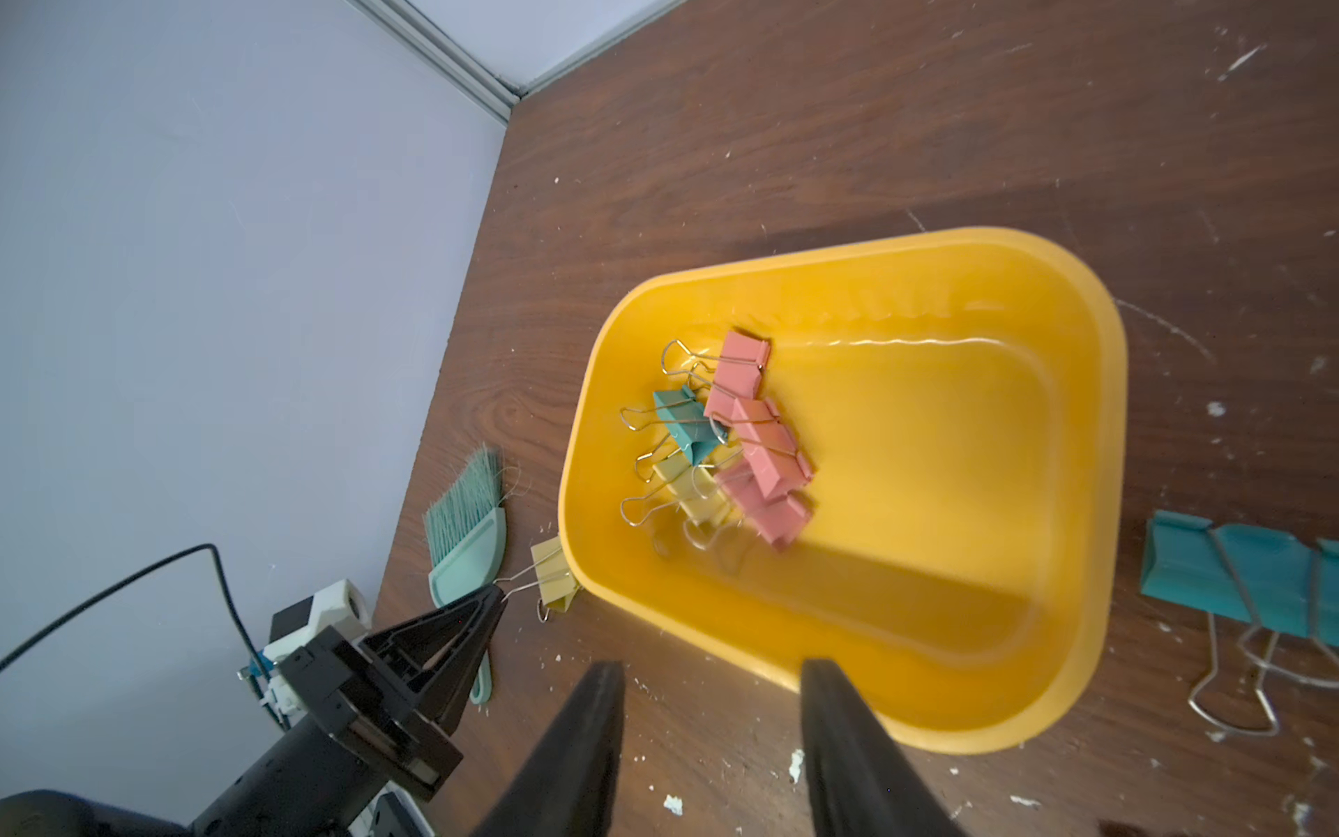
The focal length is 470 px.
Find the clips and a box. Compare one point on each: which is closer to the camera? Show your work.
Clips: at (685, 425), depth ≈ 29.6 cm
Box: at (1116, 406), depth ≈ 13.7 cm
Comparison: 13.7 < 29.6
Closer: box
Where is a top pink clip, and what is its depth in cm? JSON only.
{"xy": [770, 442], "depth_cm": 25.8}
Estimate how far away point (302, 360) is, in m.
0.516
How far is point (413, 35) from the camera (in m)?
0.557
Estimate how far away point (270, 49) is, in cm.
48.3
